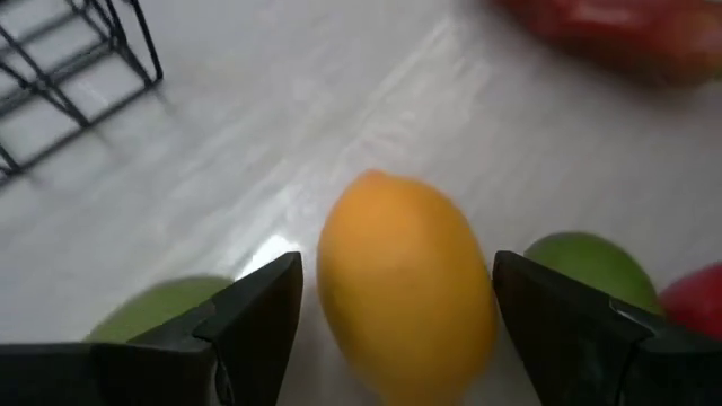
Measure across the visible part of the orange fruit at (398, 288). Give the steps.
True size ≈ 5.1 cm
Opposite edges: (318, 288), (491, 288)
Apparent size = 491 - 318 = 173 px
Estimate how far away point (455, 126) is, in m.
0.173
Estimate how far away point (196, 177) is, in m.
0.151
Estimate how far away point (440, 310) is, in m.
0.093
